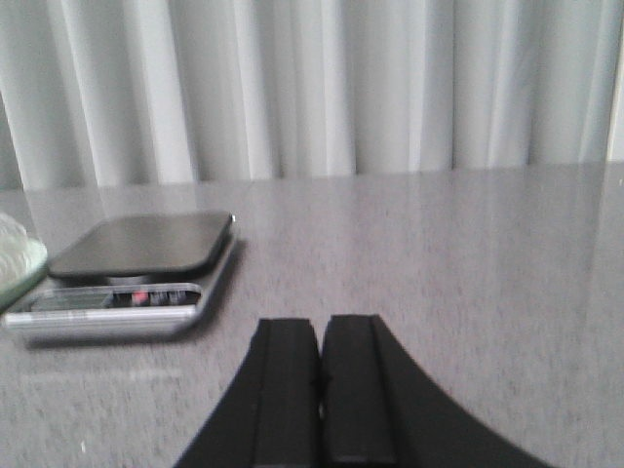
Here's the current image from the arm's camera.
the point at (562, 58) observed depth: 74.0 cm.
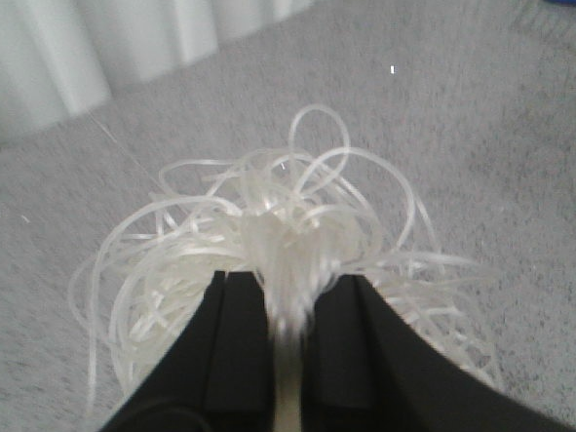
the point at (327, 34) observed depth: 54.6 cm.
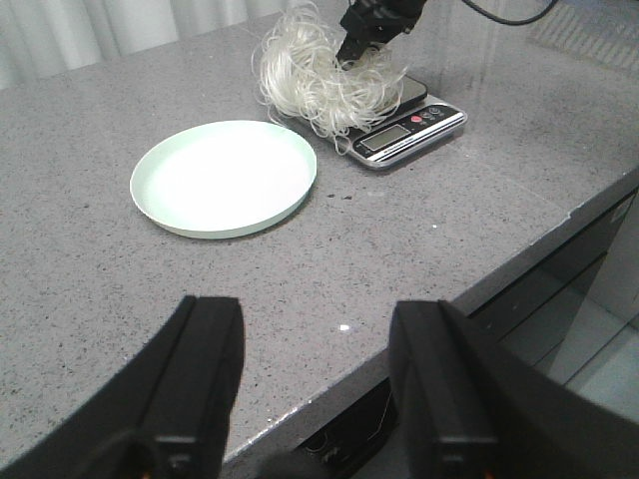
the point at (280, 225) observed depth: 45.1 cm.
